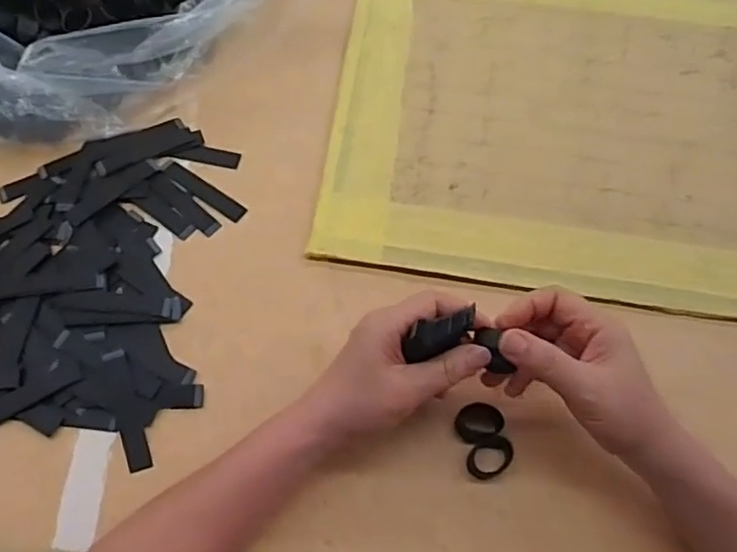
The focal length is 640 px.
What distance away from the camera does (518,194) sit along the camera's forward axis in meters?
0.583

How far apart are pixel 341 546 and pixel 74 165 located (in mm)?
399

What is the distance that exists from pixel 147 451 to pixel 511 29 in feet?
1.727

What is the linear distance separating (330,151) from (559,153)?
0.697 feet

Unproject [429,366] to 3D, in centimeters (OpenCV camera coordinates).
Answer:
(3.9, 5.8, 41.6)

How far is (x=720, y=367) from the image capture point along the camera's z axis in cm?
56.9

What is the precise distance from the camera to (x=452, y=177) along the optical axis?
584mm

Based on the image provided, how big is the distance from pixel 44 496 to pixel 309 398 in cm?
20.4

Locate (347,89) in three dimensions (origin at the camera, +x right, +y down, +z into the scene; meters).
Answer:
(-0.021, -0.182, 0.618)

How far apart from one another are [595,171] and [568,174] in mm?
24

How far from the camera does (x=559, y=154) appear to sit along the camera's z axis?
0.608 metres

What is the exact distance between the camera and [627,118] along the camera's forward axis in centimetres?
62.9

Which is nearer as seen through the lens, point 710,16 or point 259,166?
point 259,166

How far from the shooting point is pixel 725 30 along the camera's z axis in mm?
697

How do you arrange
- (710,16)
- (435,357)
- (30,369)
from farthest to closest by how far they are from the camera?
(710,16) > (30,369) > (435,357)

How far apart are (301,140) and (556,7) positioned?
305mm

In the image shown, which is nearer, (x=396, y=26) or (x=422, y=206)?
(x=422, y=206)

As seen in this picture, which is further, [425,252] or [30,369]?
[425,252]

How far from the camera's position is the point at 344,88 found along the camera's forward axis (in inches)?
24.35

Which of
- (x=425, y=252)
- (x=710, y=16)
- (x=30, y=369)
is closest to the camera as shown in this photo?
(x=30, y=369)

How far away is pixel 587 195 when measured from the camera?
58.9cm

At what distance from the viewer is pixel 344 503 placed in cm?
44.2

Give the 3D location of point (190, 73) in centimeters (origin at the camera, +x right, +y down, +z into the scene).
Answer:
(-15.1, -17.3, 53.0)
